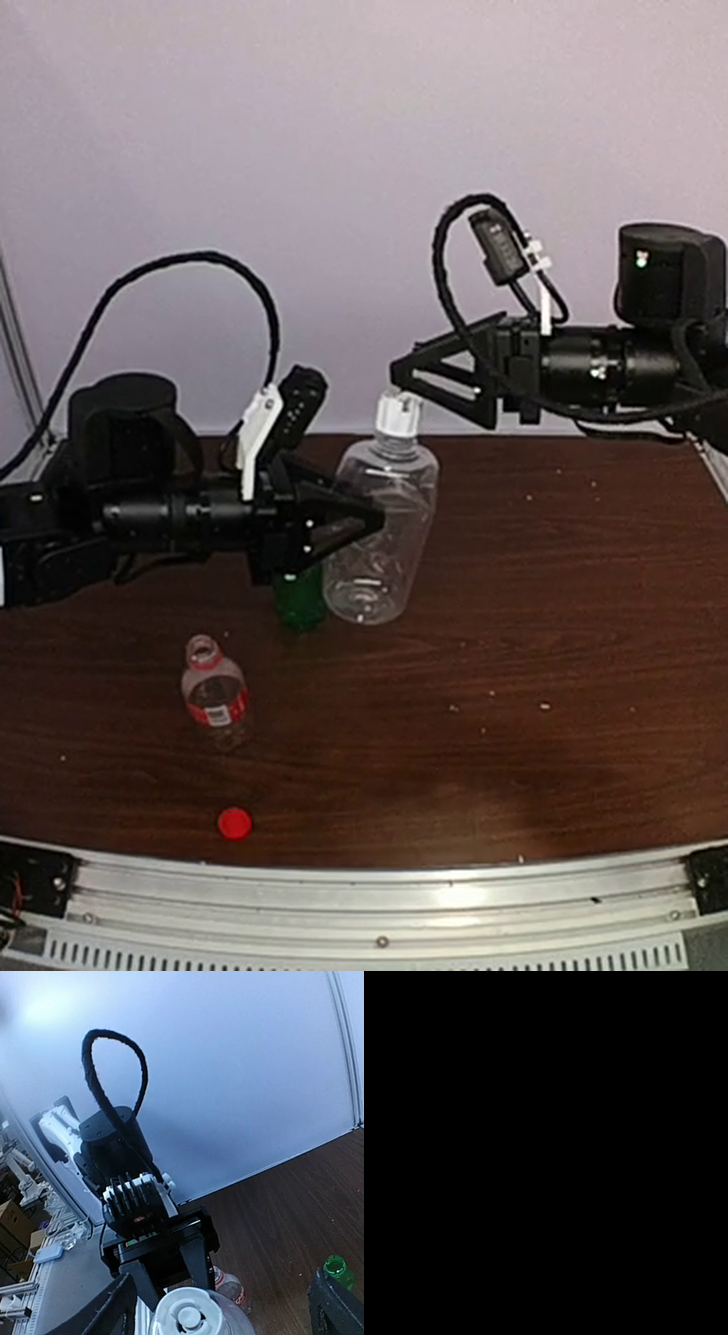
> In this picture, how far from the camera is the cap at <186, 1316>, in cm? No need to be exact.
9cm
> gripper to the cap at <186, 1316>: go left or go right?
left
